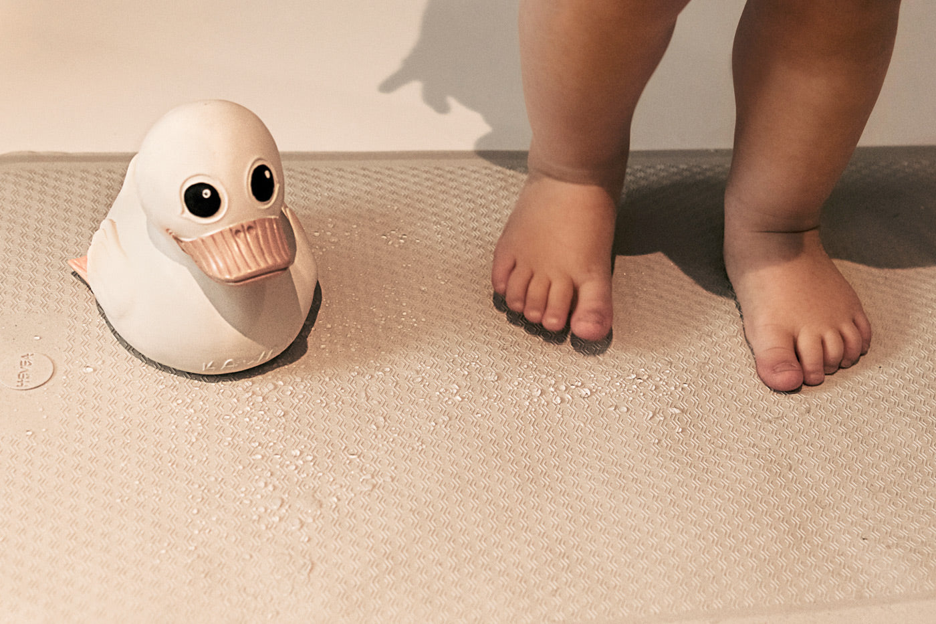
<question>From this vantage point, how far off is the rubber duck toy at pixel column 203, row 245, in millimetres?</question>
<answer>522 mm</answer>
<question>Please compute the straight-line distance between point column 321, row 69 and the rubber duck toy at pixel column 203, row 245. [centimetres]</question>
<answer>28.2 cm</answer>
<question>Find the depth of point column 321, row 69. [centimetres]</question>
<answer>77.7 cm</answer>
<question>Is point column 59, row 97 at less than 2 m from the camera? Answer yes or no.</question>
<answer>yes</answer>
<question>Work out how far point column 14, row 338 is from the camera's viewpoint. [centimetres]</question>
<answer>59.1 cm</answer>
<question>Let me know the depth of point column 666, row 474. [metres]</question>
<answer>0.566 m</answer>
